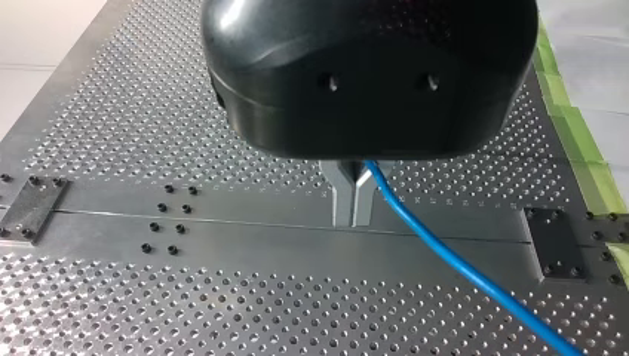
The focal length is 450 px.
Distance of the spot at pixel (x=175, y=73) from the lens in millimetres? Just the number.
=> 739
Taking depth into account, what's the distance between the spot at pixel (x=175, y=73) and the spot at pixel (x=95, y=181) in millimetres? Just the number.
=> 245
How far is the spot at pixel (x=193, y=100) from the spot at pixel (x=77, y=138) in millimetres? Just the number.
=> 170
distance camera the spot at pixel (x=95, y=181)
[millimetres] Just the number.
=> 582
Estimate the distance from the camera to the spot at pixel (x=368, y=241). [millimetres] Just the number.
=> 531
